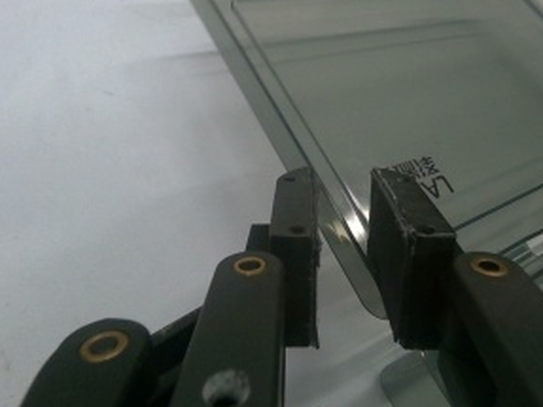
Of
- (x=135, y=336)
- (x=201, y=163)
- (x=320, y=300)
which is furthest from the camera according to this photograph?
(x=201, y=163)

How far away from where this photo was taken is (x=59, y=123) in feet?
0.460

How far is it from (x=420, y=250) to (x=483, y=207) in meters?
0.106

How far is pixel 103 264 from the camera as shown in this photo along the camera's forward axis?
0.389 feet

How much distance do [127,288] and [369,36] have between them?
0.167 metres

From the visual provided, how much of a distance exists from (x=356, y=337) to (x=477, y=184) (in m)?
0.090

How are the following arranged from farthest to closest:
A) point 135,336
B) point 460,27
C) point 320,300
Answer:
point 460,27, point 320,300, point 135,336

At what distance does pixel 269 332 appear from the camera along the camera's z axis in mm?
57

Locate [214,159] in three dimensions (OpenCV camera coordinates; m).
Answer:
(-0.020, -0.015, 0.146)

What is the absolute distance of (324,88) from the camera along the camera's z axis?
17.7cm

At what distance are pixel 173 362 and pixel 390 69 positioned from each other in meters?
0.174

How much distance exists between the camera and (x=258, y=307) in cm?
6.2

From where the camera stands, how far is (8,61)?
15.0 cm

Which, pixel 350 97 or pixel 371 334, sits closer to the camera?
pixel 371 334

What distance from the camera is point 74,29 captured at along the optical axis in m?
0.165

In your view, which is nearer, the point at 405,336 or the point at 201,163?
the point at 405,336

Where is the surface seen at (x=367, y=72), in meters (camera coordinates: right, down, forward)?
(0.045, -0.061, 0.189)

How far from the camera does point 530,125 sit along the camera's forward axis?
198 mm

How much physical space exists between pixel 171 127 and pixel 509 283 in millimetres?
120

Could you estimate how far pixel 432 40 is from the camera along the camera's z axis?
0.720ft

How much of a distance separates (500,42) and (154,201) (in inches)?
9.02

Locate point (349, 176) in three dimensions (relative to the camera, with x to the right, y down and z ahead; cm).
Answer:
(2.9, -1.0, 14.9)

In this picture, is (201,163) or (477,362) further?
(201,163)
